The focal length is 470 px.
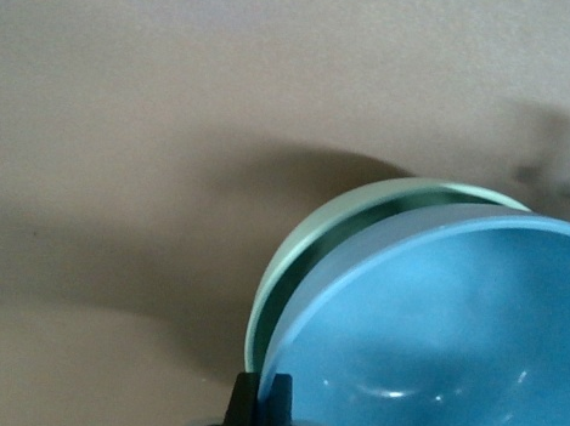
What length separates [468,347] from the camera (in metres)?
0.190

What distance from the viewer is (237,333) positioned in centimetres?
23.6

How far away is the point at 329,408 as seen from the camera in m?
0.185

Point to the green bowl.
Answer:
(295, 273)

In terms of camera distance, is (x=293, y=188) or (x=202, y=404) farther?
(x=202, y=404)

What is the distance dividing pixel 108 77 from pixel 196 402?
16.8 centimetres

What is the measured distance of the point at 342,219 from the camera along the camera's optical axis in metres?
0.171

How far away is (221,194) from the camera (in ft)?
0.681

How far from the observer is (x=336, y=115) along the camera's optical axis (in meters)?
0.201

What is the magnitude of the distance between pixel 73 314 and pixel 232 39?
0.144 metres

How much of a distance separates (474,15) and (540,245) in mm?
98

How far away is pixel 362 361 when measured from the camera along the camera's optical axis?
7.58 inches

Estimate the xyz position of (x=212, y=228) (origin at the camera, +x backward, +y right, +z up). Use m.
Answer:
(-0.213, -0.033, -0.007)

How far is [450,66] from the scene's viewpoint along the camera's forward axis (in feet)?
0.654

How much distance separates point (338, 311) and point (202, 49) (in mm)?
115

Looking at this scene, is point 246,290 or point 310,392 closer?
point 310,392

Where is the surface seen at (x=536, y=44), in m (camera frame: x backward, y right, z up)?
(-0.201, 0.107, 0.071)

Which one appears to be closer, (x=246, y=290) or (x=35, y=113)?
(x=35, y=113)
